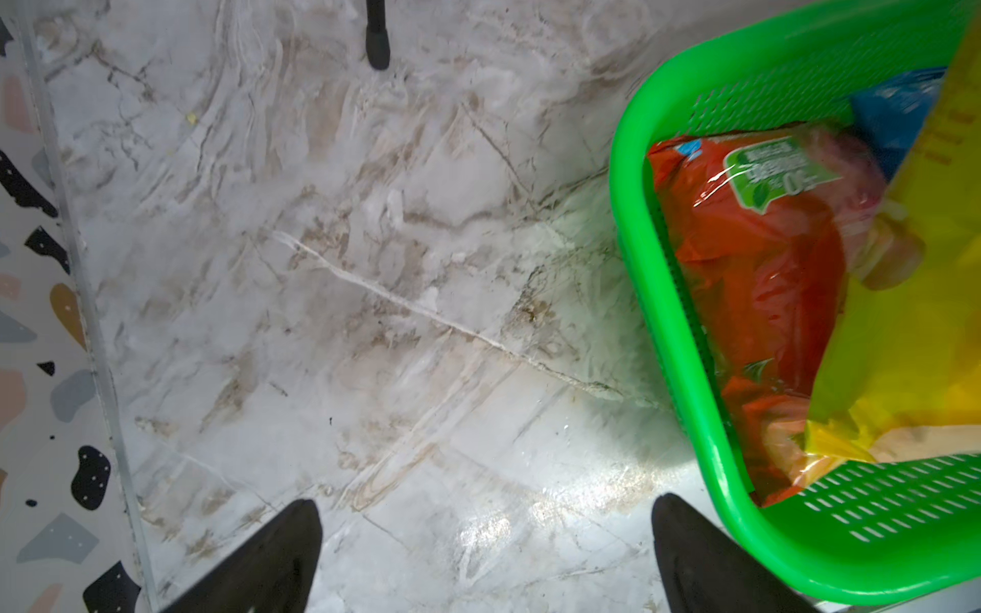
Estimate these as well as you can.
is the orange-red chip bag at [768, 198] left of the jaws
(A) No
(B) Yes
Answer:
A
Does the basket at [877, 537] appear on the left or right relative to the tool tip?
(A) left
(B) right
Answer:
B
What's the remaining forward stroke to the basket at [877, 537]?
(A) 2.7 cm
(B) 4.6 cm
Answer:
B
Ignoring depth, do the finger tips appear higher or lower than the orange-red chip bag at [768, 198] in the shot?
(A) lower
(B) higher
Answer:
A
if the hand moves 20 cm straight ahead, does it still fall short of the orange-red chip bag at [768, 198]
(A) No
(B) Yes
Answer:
A
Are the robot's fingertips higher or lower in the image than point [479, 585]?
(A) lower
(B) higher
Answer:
B
